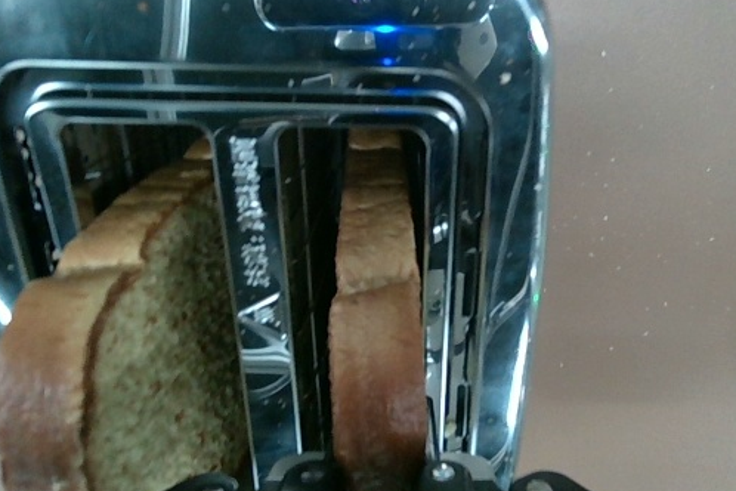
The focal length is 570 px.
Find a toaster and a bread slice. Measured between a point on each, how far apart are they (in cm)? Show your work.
Toaster: at (148, 5), depth: about 12.3 cm
Bread slice: at (376, 330), depth: about 12.1 cm
Offset in the image plane: about 8.5 cm
Depth offset = 12.3 - 12.1 = 0.2 cm
Distance = sqrt(offset in the image plane^2 + depth offset^2) = sqrt(8.5^2 + 0.2^2) = 8.5 cm
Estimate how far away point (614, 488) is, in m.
0.434
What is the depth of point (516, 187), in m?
0.144
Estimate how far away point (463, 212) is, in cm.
14.6
